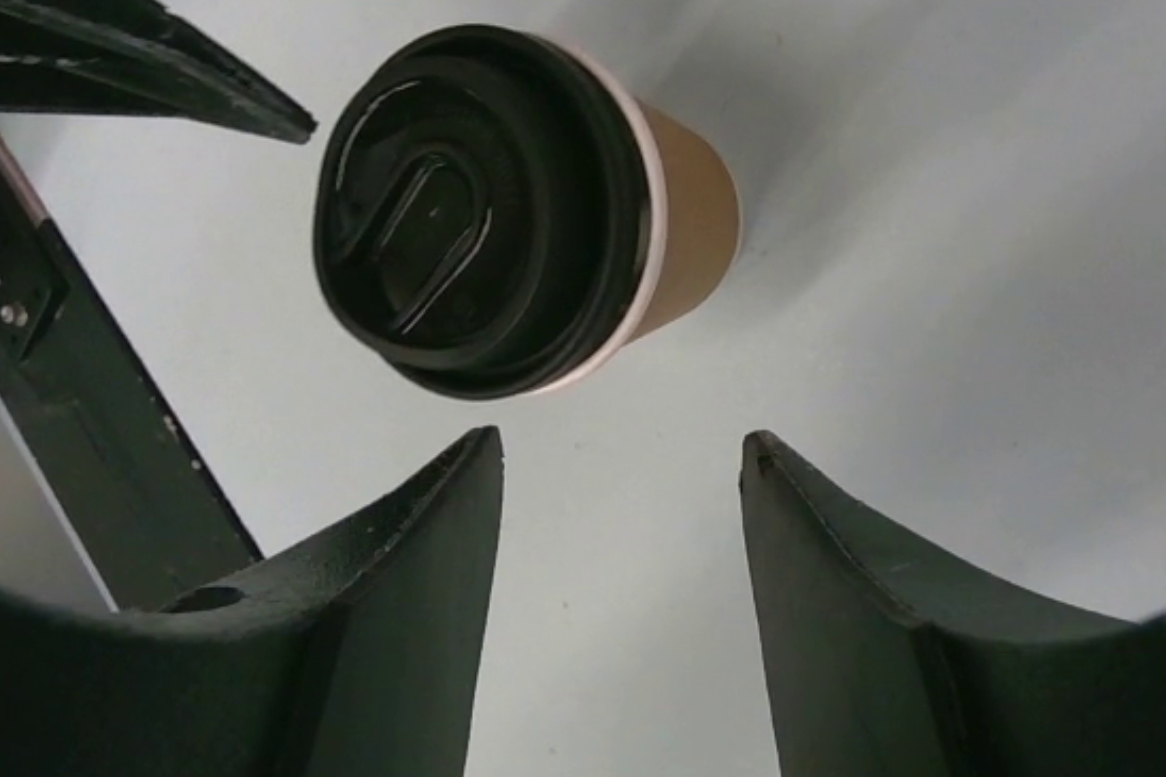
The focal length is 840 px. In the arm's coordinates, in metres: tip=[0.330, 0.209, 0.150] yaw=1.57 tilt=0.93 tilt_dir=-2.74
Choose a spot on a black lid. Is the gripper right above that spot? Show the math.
Black lid: pixel (481, 213)
Where the gripper would land: (818, 381)
Offset right in the picture ≈ -0.046 m
Offset up in the picture ≈ 0.045 m
Picture right, in the arm's axes = (cos(yaw), sin(yaw)) = (cos(1.57), sin(1.57)) = (0.001, 1.000)
Picture up, in the arm's axes = (-sin(yaw), cos(yaw)) = (-1.000, 0.001)
Move = offset right × picture right + offset up × picture up = -0.046 × (0.001, 1.000) + 0.045 × (-1.000, 0.001) = (-0.045, -0.046) m
Goal = tip + move = (0.330, 0.209) + (-0.045, -0.046) = (0.285, 0.163) m
Length of the move = √((-0.045)² + (-0.046)²) = 0.064 m
Lined up (within 0.02 m)? 0.064 ≥ 0.02, so no
